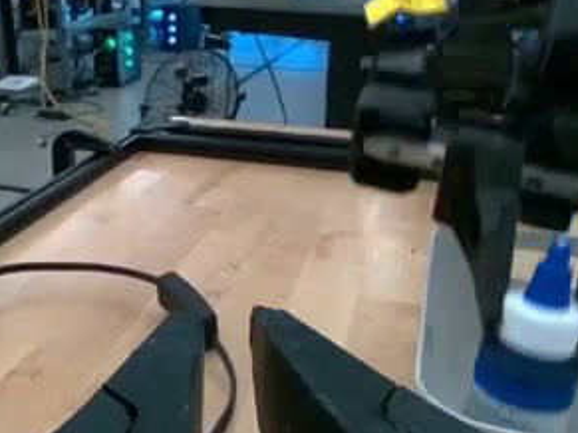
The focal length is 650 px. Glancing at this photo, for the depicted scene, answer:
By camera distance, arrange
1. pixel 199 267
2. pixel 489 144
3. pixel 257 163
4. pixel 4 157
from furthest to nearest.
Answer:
pixel 4 157, pixel 257 163, pixel 199 267, pixel 489 144

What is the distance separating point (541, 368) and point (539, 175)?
89 millimetres

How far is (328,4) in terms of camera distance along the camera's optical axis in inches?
47.01

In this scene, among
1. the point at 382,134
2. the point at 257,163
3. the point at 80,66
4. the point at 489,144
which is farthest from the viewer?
the point at 80,66

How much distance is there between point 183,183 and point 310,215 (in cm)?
15.0

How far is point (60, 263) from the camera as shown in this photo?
0.468 m

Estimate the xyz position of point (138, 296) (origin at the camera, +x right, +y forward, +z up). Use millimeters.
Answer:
(-112, 463, -59)

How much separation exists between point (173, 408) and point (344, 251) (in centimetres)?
49.6

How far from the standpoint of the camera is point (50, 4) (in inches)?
155.00

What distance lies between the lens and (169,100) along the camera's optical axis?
11.109ft

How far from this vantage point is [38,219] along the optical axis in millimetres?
578

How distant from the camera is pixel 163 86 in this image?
345.0 cm

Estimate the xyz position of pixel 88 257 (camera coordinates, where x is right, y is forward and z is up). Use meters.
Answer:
(-0.167, 0.514, -0.034)

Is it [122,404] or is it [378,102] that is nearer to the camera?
[122,404]

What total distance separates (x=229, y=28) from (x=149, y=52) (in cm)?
351.4

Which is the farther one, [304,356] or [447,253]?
[447,253]

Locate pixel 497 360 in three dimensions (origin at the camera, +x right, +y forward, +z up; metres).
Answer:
(0.078, 0.268, -0.055)

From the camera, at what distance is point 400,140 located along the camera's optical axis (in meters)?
0.314

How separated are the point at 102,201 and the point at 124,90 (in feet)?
12.333

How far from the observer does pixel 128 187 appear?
66.6 centimetres

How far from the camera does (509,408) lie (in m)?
0.267

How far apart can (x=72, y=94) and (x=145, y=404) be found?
4320 millimetres

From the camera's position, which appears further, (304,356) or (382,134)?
(382,134)
